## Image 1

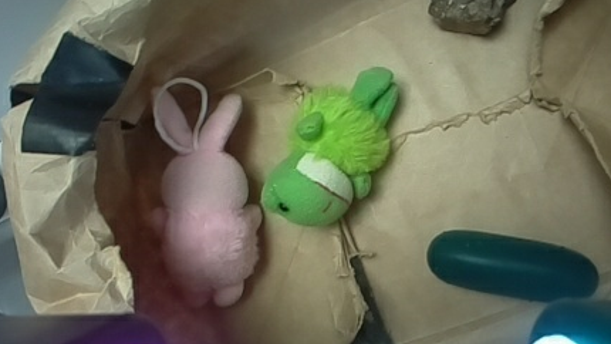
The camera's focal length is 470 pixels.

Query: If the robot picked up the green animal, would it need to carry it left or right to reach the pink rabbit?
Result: left
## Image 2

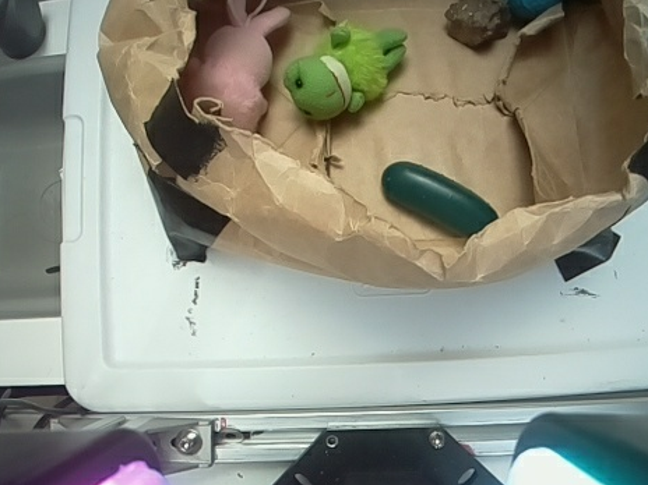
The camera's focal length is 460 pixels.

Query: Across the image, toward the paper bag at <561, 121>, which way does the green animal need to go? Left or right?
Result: right
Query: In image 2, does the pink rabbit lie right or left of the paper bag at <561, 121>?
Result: left
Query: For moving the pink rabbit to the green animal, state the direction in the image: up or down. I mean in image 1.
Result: up
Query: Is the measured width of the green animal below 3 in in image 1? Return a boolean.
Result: True
